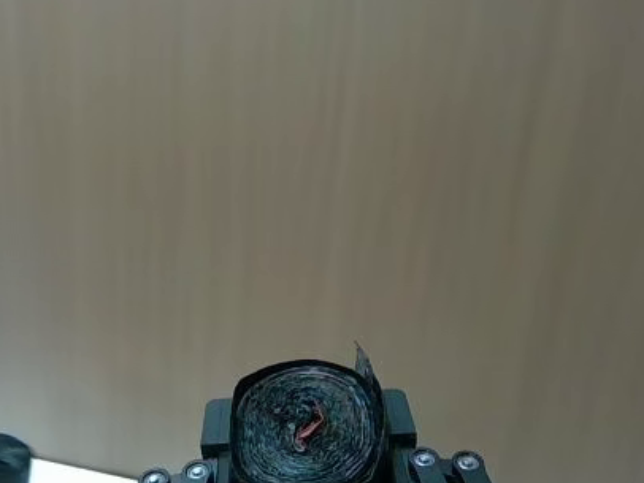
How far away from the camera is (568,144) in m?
0.43

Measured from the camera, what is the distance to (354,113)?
1.449ft

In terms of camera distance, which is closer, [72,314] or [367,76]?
[367,76]

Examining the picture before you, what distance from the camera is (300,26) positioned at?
427mm

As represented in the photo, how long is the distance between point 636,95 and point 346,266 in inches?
9.04

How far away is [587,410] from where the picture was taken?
49.1 centimetres

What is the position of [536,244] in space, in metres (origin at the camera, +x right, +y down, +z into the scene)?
(0.153, 0.002, 0.454)

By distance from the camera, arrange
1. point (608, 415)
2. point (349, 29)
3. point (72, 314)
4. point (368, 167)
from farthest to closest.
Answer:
point (72, 314)
point (608, 415)
point (368, 167)
point (349, 29)

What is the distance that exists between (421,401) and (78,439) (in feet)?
1.05

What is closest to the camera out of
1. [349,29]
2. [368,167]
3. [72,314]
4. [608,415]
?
[349,29]

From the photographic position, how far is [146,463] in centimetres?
57.3

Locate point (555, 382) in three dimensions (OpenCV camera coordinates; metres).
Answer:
(0.178, 0.107, 0.487)

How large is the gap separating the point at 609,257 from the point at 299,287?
0.23 m

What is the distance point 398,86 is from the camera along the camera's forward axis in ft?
1.41

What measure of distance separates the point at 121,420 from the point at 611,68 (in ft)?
1.59

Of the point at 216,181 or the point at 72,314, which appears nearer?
the point at 216,181

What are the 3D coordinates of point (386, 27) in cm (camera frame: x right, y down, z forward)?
(4.3, -14.5, 41.9)

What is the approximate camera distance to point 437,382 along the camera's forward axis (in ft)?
1.65

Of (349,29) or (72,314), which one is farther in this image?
(72,314)

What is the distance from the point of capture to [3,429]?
0.59m

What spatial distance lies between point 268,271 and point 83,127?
183 millimetres

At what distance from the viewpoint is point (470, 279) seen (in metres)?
0.47

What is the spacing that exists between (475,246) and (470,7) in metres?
0.17
